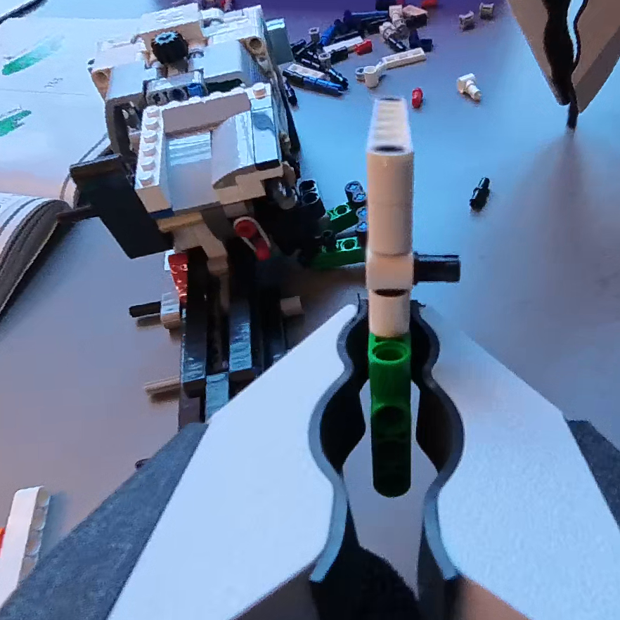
**Question:** what depth is pixel 420,574 at
Use a full sentence.
**Answer:** In camera coordinates, pixel 420,574 has a depth of 7.8 centimetres.

**Question:** I need to know: is the black pin seen at 440,266 over 30 centimetres from the camera?
**Answer:** No.

**Question:** In this picture, how far from the camera is pixel 458,305? Use a full sentence.
**Answer:** Pixel 458,305 appears at a camera distance of 21.8 centimetres.

